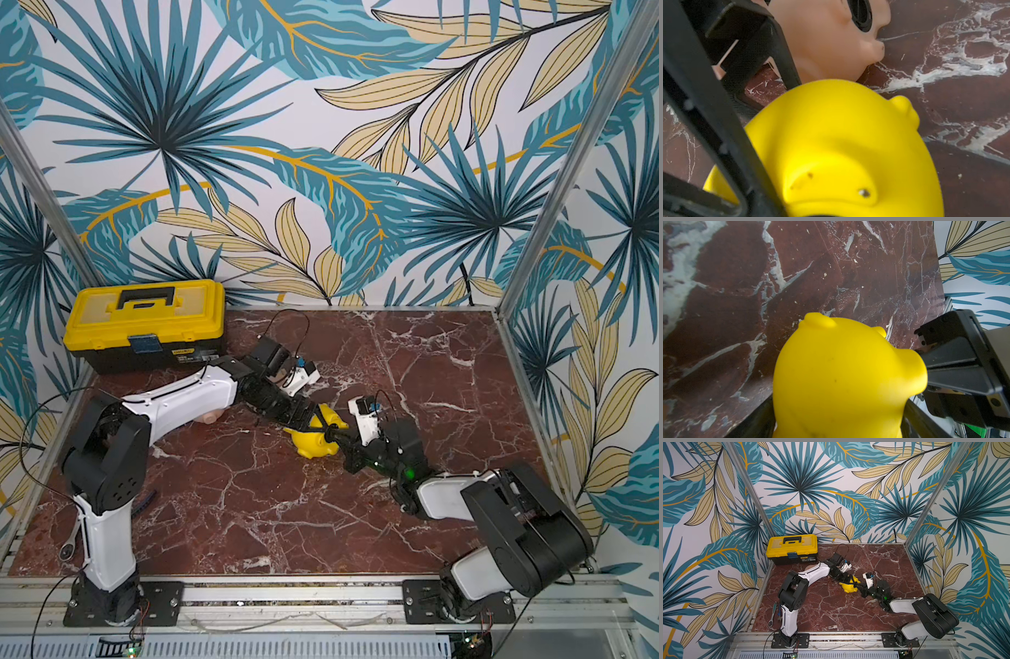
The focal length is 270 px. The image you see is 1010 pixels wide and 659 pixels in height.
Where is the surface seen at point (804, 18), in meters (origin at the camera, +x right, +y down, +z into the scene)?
(-0.025, -0.065, 0.207)

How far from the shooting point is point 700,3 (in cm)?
11.9

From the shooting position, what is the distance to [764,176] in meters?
0.08

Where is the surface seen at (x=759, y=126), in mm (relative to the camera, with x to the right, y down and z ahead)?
(-33, 7, 111)

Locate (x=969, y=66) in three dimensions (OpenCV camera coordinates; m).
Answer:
(0.112, -0.033, 0.231)

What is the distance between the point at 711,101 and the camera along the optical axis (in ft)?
0.24

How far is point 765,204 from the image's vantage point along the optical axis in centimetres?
8.2

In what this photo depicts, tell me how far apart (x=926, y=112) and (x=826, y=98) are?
0.13m

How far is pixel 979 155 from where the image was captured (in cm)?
18.4

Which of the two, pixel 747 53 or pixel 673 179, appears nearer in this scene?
pixel 673 179

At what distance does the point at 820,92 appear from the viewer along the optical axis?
11.5cm

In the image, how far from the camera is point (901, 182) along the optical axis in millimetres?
97

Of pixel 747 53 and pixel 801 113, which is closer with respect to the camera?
pixel 801 113

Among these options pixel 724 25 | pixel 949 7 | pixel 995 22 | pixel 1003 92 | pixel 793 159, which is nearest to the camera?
pixel 793 159

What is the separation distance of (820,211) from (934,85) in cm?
17.6

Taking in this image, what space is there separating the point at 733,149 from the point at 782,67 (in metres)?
0.10

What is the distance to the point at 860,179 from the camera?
88 millimetres

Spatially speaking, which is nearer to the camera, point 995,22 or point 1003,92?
point 1003,92

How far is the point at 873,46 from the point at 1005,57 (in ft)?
0.35

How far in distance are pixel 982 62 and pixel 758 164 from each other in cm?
21.2

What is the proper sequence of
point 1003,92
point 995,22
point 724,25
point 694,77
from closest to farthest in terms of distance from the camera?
point 694,77 → point 724,25 → point 1003,92 → point 995,22

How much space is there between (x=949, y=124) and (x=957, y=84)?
38mm

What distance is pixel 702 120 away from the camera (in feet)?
0.24
